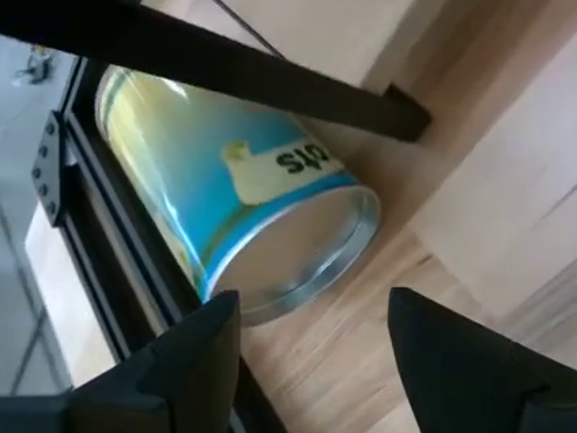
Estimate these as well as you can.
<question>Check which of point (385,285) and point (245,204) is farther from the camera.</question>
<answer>point (385,285)</answer>
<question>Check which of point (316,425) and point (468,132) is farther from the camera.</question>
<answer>point (316,425)</answer>
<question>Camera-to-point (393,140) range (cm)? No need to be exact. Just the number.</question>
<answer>16</answer>
